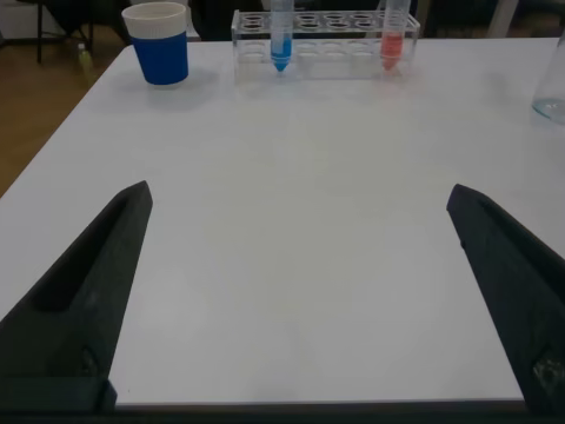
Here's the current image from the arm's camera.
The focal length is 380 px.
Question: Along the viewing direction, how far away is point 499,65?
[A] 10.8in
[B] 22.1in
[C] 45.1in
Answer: [B]

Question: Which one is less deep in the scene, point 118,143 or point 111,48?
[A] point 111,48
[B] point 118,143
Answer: [B]

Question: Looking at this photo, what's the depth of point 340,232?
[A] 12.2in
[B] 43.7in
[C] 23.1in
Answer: [A]

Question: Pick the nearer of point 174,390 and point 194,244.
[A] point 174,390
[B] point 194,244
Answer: [A]

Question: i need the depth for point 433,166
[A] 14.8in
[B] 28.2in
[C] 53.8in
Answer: [A]

